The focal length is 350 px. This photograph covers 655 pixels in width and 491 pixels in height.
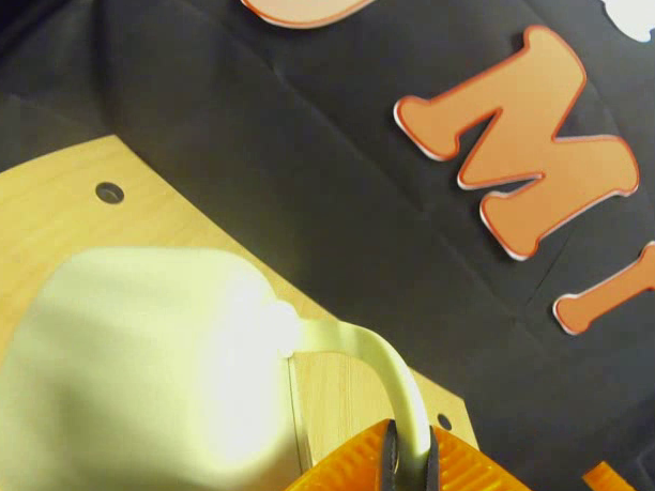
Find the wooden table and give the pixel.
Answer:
(8, 206)

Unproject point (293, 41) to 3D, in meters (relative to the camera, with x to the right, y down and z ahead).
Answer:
(-0.073, -0.346, 0.430)

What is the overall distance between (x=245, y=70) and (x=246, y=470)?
545mm

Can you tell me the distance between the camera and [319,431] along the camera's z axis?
52.0 cm

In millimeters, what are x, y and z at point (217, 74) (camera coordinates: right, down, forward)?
(-192, -307, 467)

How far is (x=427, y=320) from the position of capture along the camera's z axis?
66.0 cm

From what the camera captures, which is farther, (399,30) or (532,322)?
(532,322)

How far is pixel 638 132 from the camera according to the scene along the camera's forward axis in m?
0.372

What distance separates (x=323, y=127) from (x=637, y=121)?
526 mm

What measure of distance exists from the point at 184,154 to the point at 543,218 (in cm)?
64.0

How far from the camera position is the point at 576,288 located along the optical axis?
544mm

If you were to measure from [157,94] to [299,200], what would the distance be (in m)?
0.350

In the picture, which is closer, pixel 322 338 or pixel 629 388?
pixel 322 338

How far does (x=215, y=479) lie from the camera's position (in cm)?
10.6

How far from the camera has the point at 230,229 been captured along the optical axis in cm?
63.6

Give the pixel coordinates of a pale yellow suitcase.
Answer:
(136,389)

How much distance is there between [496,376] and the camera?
713 mm

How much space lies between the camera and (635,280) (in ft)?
1.637

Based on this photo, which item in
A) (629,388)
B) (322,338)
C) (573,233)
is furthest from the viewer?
(629,388)
